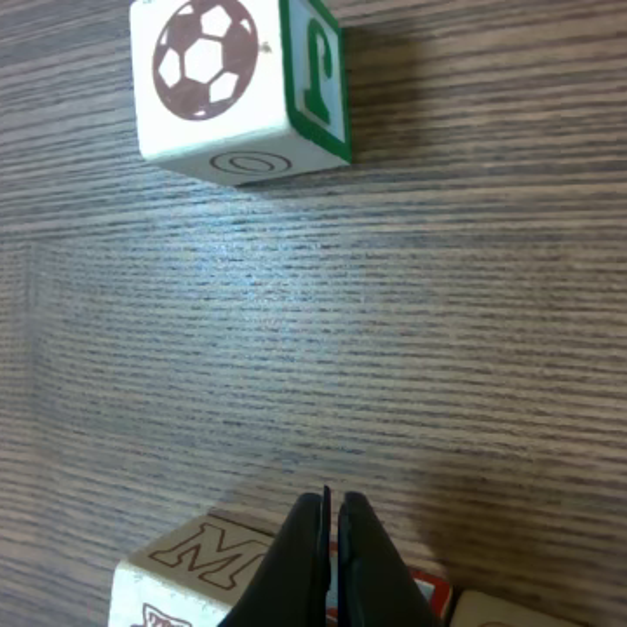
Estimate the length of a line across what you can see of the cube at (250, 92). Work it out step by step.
Real span ≈ 4.0 cm
Endpoints: (134, 92), (345, 92)
Apparent span = 345 - 134 = 211 px
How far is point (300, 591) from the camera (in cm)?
6.2
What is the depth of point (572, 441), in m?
0.10
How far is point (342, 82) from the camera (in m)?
0.12
